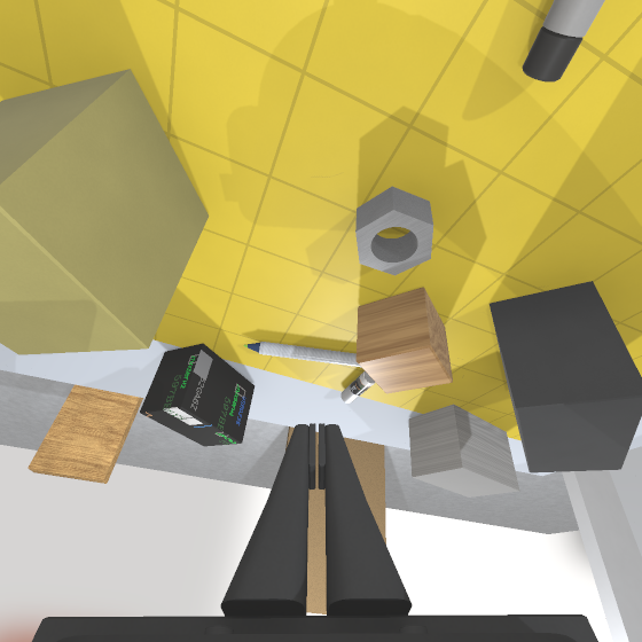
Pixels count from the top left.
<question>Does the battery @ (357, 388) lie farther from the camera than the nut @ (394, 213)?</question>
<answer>yep</answer>
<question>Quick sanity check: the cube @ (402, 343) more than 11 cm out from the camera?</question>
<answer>yep</answer>
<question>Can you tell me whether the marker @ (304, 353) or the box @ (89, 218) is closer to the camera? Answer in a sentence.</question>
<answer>Of the marker @ (304, 353) and the box @ (89, 218), the lower depth value goes to the box.</answer>
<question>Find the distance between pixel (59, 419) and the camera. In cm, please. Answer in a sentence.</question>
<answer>The distance from the camera to pixel (59, 419) comes out to 192.5 cm.</answer>
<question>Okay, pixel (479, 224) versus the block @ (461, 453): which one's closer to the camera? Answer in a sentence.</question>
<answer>Comparing how far pixel (479, 224) and the block @ (461, 453) are from the camera, the nearer is pixel (479, 224).</answer>
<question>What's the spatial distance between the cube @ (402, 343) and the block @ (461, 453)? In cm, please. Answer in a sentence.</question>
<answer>The 3D distance between the cube @ (402, 343) and the block @ (461, 453) comes to 18.5 cm.</answer>
